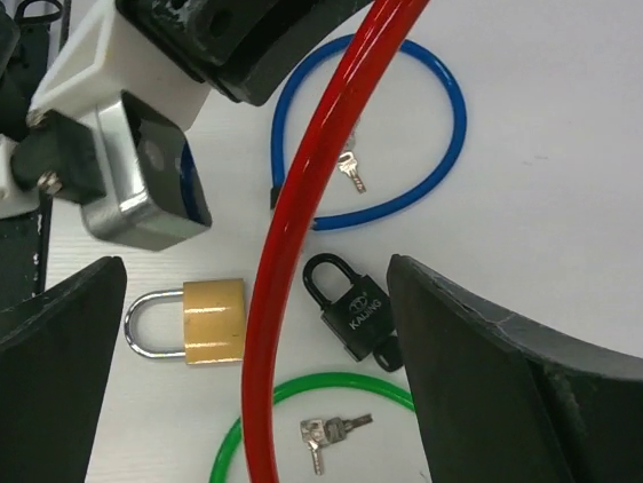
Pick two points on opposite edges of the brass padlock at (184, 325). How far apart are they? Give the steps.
True size ≈ 5.9 cm
Opposite edges: (183, 288), (187, 363)
Apparent size = √((187 − 183)² + (363 − 288)²) = 75 px
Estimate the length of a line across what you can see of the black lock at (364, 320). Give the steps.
True size ≈ 11.4 cm
Opposite edges: (315, 256), (400, 366)
Apparent size = √((400 − 315)² + (366 − 256)²) = 139 px
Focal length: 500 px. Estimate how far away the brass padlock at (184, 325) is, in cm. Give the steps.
Distance = focal length × true size ÷ apparent size = 500 × 5.9 ÷ 75 = 39.3 cm
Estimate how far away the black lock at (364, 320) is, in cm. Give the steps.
Distance = focal length × true size ÷ apparent size = 500 × 11.4 ÷ 139 = 41.0 cm
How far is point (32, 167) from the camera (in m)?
0.128
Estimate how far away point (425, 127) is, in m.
0.478
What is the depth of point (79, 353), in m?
0.113
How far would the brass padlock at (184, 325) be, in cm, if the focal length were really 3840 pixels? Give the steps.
Distance = focal length × true size ÷ apparent size = 3840 × 5.9 ÷ 75 = 302.1 cm
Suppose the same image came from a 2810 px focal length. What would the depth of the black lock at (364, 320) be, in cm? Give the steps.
Distance = focal length × true size ÷ apparent size = 2810 × 11.4 ÷ 139 = 230.5 cm
